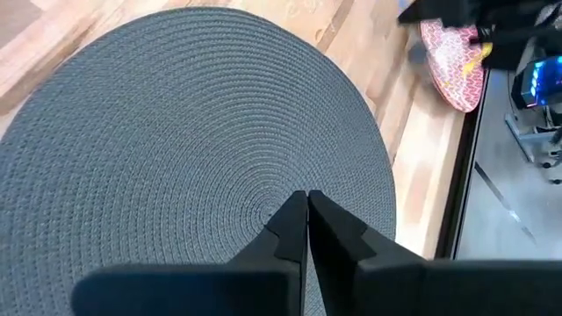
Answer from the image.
> From the camera, how far is the surface at (218,255)? Tell me briefly.
Estimated at 220 mm.
> Is it the case that the surface at (545,112) is closer to the camera than the surface at (111,89)? (Y/N)
N
> Estimate the distance from the camera to the surface at (309,75). Tell me briefly.
Estimated at 286 mm.
> How far off is the surface at (163,74) from whoever took this picture? Tell me briefly.
208 mm or so.
> How far into the scene is the surface at (192,233), counting from the camera? Tell me briefly.
Around 211 mm.
